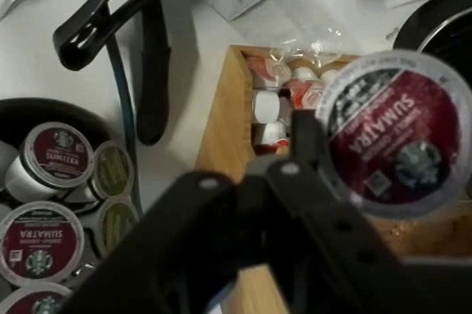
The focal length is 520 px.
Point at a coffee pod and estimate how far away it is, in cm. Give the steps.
Position in the image: (38, 242)
Opposite edges: (32, 201), (43, 281)
Span in the image = √((43 − 32)² + (281 − 201)²) = 81 px
Actual span ≈ 4.9 cm
Depth = focal length × actual span / span in the image = 520 × 4.9 / 81 = 31.5 cm
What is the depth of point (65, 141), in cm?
37.9
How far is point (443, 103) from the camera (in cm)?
15.1
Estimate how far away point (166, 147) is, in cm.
50.1
